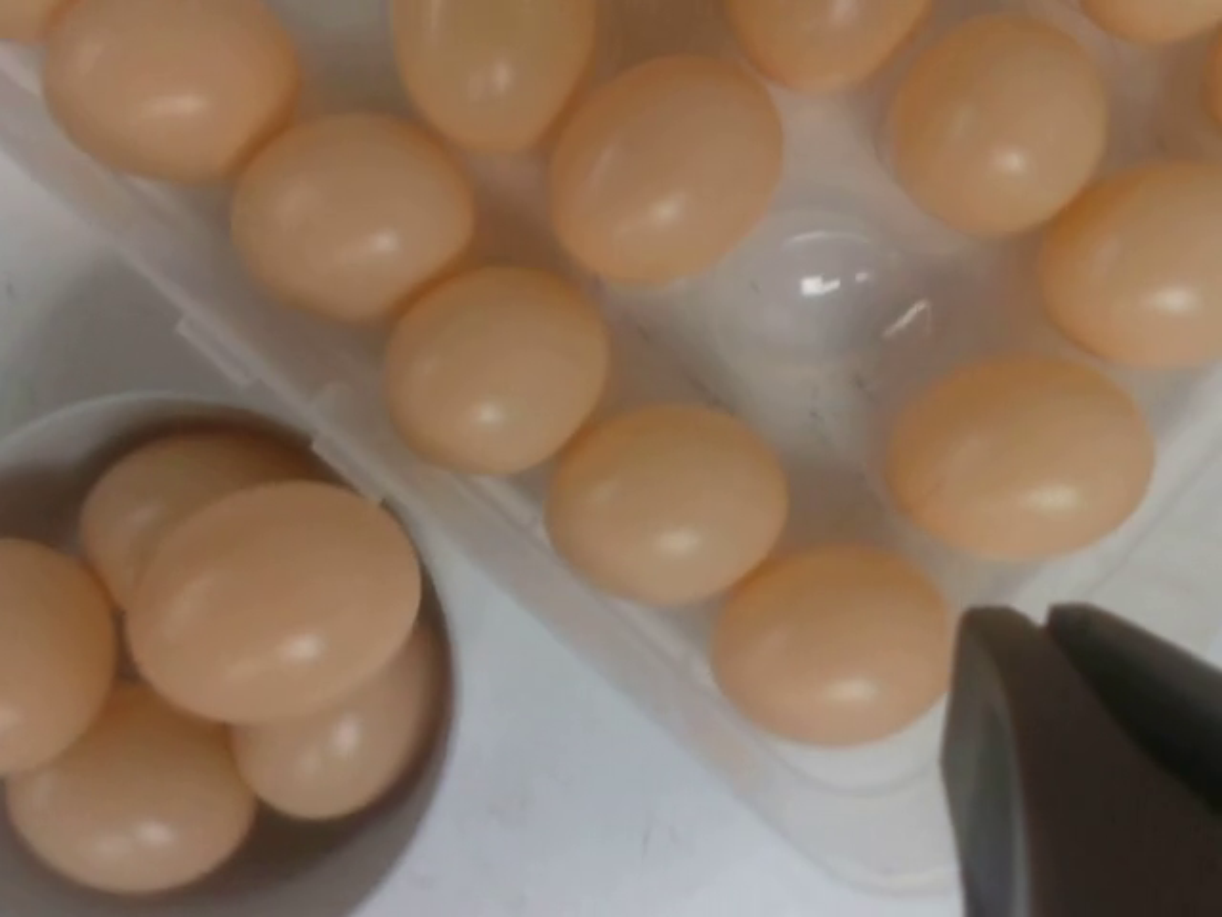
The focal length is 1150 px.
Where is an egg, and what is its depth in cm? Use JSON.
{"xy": [669, 157], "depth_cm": 23.8}
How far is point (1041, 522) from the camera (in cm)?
23.9
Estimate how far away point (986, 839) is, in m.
0.106
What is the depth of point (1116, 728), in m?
0.088
